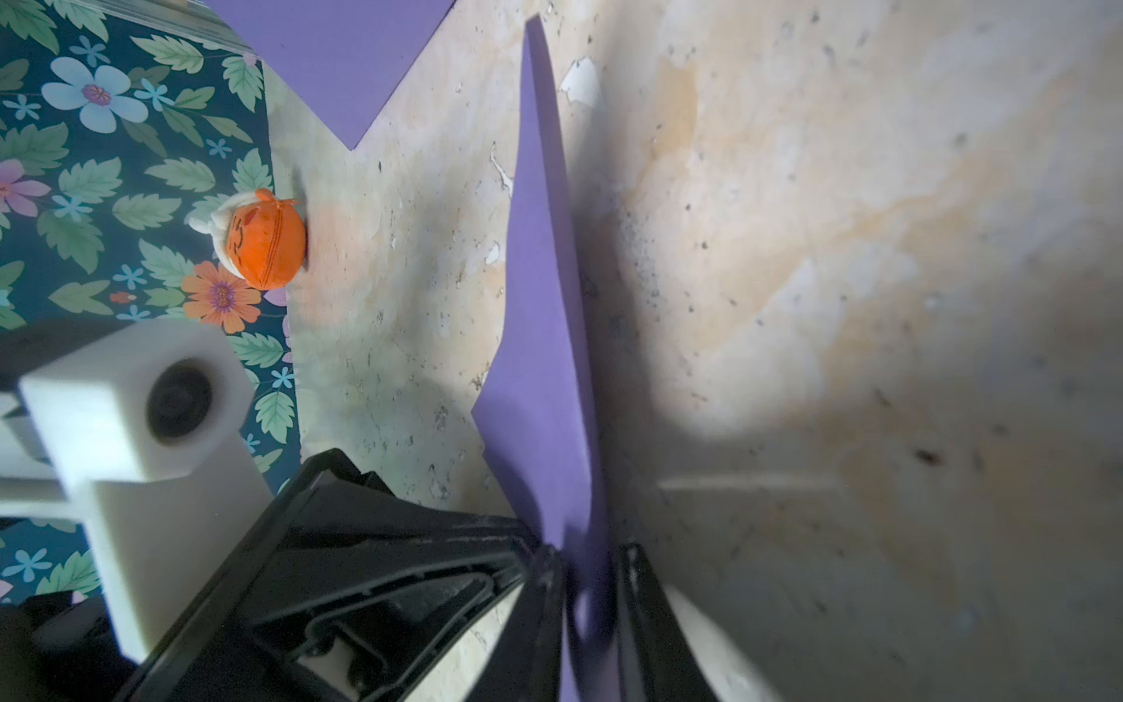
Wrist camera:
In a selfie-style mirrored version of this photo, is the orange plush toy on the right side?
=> yes
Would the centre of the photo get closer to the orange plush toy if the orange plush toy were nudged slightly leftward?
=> no
